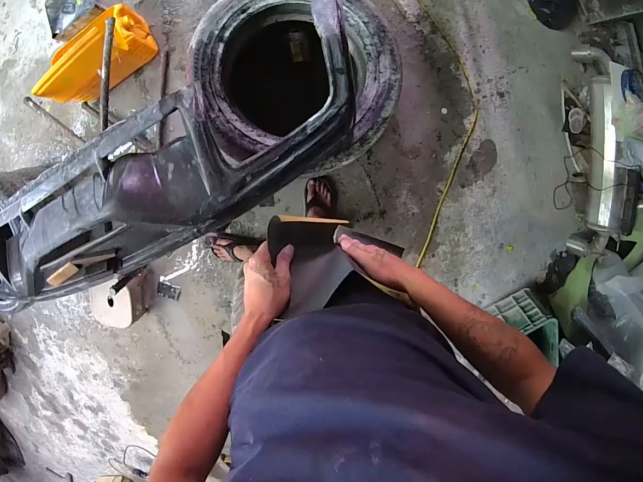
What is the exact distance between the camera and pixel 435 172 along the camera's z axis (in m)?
1.369

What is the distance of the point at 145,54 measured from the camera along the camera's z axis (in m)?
1.032

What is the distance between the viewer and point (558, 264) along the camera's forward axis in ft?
4.991

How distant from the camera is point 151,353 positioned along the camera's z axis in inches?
60.87

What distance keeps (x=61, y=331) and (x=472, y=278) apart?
229.7cm

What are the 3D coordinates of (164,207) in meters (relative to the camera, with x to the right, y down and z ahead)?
(-0.351, -0.074, 0.692)

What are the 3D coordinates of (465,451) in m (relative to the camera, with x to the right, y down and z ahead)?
(0.092, 0.129, 0.164)

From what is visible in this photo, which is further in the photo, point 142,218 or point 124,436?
point 124,436

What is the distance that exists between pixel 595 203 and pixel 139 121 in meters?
1.857

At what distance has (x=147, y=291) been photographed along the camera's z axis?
1465 millimetres

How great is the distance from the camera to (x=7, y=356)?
152.3 centimetres

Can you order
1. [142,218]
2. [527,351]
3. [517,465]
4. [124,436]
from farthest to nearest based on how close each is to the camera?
[124,436] > [142,218] > [527,351] > [517,465]

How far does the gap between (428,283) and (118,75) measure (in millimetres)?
1303

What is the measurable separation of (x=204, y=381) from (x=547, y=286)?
179.2 cm

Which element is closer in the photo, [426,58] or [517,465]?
[517,465]

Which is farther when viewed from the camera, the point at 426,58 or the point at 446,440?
the point at 426,58

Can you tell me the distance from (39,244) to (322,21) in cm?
88.9

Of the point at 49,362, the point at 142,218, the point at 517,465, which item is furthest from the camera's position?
the point at 49,362

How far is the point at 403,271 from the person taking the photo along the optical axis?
18.98 inches

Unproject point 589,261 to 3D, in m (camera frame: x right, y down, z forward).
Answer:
(1.522, 0.120, 1.443)

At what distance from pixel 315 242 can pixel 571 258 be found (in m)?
1.690

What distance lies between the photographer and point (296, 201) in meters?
1.333

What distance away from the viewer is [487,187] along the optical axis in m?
1.407
